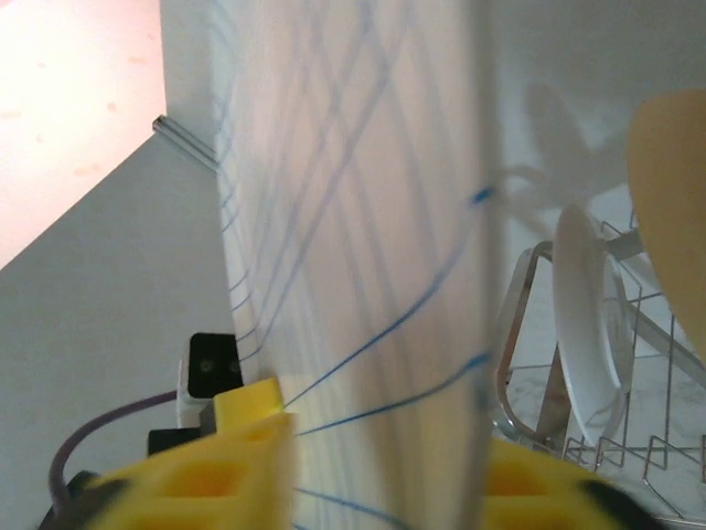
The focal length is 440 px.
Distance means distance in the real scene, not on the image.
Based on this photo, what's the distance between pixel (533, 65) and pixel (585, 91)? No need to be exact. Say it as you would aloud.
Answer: two inches
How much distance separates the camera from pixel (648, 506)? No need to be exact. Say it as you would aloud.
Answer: twenty-two inches
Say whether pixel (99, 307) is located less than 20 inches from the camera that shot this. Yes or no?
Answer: no
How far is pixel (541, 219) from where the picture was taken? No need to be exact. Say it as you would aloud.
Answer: twenty-three inches
